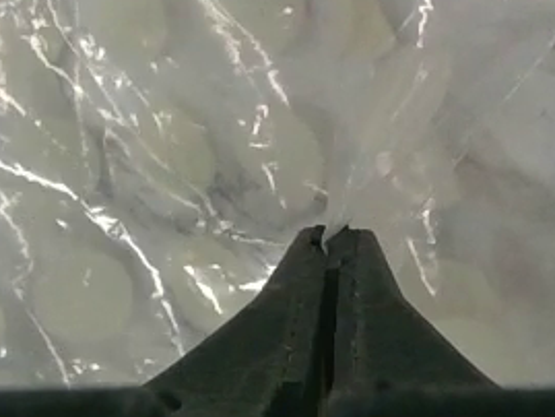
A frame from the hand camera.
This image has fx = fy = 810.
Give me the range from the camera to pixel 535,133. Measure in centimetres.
about 19.2 centimetres
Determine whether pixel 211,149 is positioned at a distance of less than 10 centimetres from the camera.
nope
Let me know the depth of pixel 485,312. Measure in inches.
about 8.6 inches
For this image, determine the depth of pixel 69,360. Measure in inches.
about 11.6 inches
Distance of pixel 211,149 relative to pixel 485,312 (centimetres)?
about 9.0 centimetres
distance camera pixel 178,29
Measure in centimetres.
about 22.6 centimetres
